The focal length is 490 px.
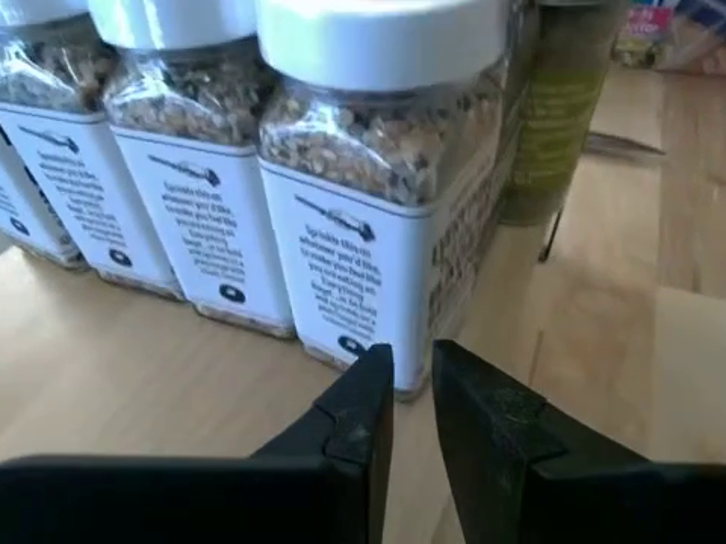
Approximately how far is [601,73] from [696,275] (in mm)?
128

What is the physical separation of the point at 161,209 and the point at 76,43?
4.3cm

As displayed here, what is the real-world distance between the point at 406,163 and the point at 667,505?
0.195ft

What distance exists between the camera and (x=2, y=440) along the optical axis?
0.14 meters

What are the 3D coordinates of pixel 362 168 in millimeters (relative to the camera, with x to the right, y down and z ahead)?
(0, -18, 84)

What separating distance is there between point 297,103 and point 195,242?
65mm

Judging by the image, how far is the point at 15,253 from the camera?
19.6 centimetres

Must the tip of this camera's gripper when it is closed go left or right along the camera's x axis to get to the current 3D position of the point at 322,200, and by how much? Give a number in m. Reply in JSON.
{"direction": "left", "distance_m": 0.017}

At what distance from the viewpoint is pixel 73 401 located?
14.9 cm

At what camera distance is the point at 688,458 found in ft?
0.57

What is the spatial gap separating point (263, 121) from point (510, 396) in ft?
0.22

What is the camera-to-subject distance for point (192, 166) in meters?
0.11

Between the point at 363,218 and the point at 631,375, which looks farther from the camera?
the point at 631,375

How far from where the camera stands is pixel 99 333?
167 mm

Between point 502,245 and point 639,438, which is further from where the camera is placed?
point 502,245

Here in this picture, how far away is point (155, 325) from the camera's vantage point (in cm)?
16.8

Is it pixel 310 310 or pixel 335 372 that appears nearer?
pixel 310 310

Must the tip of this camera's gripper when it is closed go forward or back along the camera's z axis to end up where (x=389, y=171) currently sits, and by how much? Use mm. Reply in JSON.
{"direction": "back", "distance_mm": 27}

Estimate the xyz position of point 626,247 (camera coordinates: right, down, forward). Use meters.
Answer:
(0.133, -0.013, 0.246)

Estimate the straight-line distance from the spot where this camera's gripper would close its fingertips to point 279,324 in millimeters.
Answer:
56

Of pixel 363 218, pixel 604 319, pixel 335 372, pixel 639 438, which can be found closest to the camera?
pixel 363 218

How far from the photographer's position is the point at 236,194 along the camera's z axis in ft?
0.37

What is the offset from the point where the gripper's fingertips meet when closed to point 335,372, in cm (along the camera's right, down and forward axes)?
(-1.8, 1.1, 4.3)

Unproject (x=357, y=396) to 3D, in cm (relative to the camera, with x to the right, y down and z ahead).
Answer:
(-0.1, 1.9, 7.5)

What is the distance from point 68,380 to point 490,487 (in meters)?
0.14

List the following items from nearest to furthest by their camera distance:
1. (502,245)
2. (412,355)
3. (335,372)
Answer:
(412,355) → (335,372) → (502,245)

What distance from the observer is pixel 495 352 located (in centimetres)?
20.7
